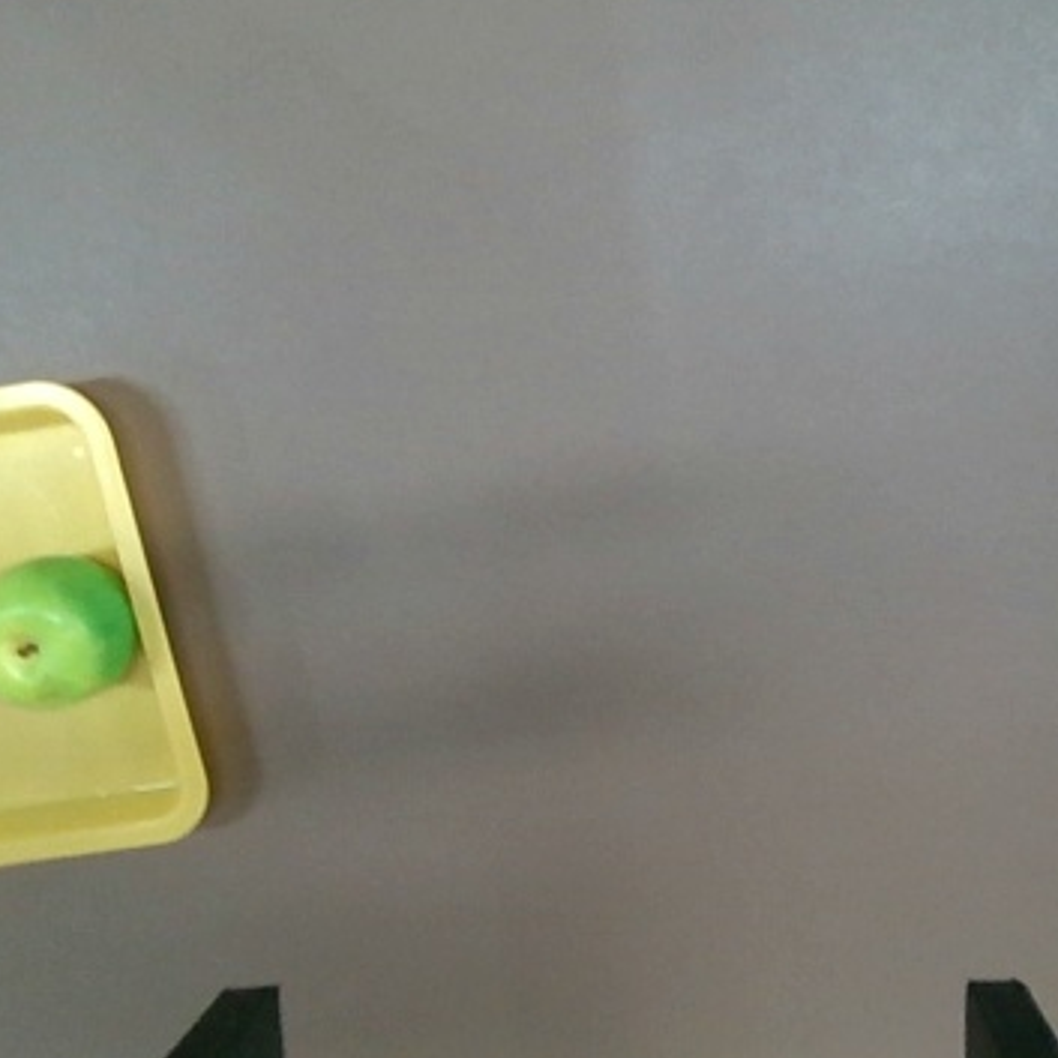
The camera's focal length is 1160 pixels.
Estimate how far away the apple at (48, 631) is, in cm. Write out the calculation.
Actual span ~ 7.9 cm
Edges: (28, 560), (68, 701)
Span in the image = sqrt((68 - 28)**2 + (701 - 560)**2) = 147 px
Distance = focal length * actual span / span in the image = 1160 * 7.9 / 147 = 62.3 cm
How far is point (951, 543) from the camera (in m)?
0.625
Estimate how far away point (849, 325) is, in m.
0.600
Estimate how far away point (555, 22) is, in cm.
57.3
